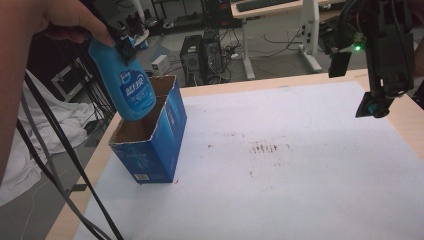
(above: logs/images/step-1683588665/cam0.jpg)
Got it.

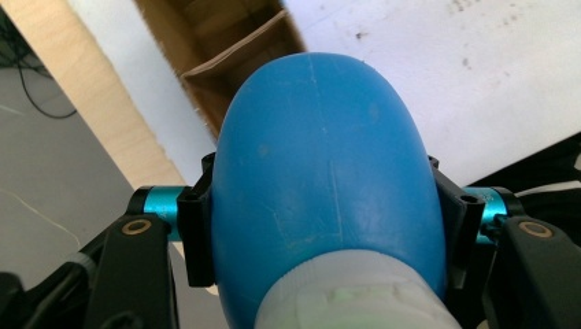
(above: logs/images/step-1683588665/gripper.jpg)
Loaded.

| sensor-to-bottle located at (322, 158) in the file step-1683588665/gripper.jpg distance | 70 millimeters |
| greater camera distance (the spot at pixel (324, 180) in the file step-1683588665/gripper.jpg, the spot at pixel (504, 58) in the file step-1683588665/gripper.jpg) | The spot at pixel (504, 58) in the file step-1683588665/gripper.jpg |
